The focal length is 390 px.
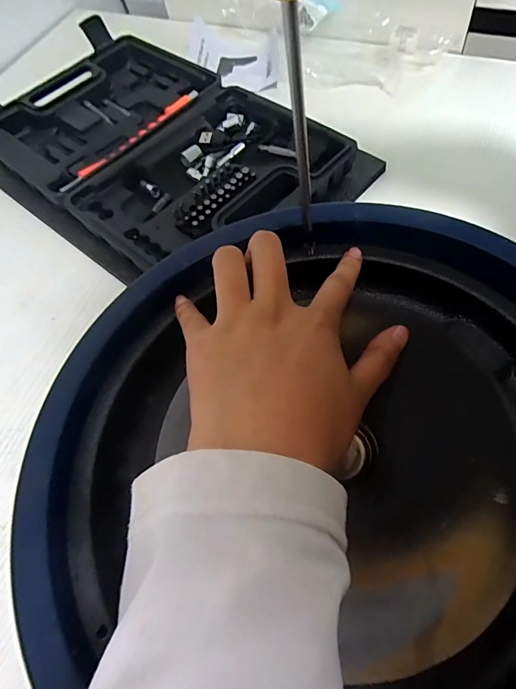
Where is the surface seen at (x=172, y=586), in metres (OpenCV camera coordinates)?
(-0.023, 0.068, 0.105)

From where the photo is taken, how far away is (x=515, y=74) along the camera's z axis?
16.68 inches

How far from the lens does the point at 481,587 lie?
0.482 ft

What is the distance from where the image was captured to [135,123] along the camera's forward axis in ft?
1.466

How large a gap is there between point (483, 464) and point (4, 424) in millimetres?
327

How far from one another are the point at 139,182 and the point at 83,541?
0.313 meters

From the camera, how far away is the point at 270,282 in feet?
0.635

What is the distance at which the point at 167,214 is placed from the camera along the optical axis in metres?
0.349

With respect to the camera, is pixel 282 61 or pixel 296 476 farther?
pixel 282 61

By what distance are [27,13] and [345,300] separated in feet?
2.193

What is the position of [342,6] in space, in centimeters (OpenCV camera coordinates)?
(10.4, -38.9, 47.4)

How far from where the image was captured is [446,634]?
141 mm

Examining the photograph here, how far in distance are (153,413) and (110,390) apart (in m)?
0.030

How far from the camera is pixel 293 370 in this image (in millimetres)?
154

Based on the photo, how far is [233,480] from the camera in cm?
11.4

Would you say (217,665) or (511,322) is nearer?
(217,665)

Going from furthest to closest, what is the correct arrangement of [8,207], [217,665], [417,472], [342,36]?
[342,36] → [8,207] → [417,472] → [217,665]

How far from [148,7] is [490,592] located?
35.04 inches

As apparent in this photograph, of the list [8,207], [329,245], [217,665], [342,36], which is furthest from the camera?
[342,36]

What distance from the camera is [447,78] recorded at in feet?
1.451

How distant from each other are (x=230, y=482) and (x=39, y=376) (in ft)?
0.880

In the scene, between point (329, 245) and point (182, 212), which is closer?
point (329, 245)

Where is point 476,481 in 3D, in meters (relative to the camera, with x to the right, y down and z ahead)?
(0.105, 0.066, 0.167)
